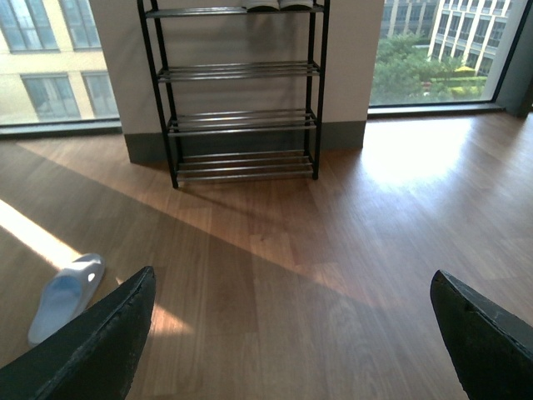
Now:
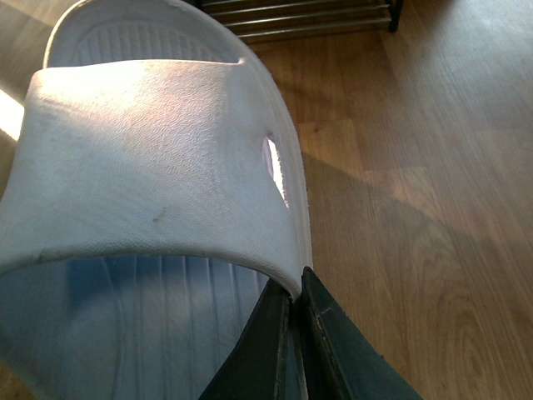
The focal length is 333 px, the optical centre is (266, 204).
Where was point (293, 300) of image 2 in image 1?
on the gripper
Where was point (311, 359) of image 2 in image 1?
on the gripper
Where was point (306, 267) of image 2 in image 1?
on the gripper
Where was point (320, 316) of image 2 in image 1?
on the gripper
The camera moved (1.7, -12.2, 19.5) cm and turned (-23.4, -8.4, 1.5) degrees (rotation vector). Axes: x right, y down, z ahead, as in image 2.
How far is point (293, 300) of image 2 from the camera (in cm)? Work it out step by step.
Match in image 1: it moves with the camera, so can't triangulate
Depth by eye ~ 8.1 cm
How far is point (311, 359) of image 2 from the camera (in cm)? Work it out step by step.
Match in image 1: it moves with the camera, so can't triangulate
Depth by eye ~ 7.7 cm
